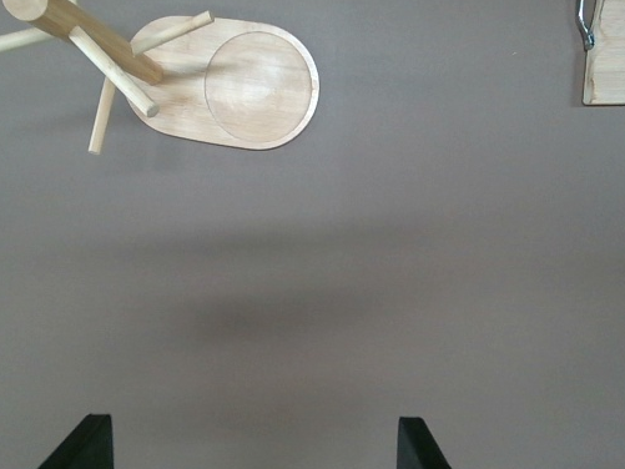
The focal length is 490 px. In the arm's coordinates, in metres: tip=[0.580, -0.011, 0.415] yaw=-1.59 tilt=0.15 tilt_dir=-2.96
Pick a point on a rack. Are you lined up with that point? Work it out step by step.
Rack: at (236, 81)
Spot straight below the gripper: (268, 212)
Offset right in the image: about -0.031 m
Offset up in the image: about 0.148 m
Image right, in the arm's axes = (cos(yaw), sin(yaw)) = (cos(-1.59), sin(-1.59)) = (-0.019, -1.000)
Image up, in the arm's axes = (-sin(yaw), cos(yaw)) = (1.000, -0.019)
Move = offset right * image right + offset up * image up = -0.031 * (-0.019, -1.000) + 0.148 * (1.000, -0.019) = (0.149, 0.028) m
New position = tip + move = (0.580, -0.011) + (0.149, 0.028) = (0.729, 0.017) m
Distance to move = sqrt(0.149^2 + 0.028^2) = 0.152 m
Lined up (within 0.02 m)? 0.152 >= 0.02, so no
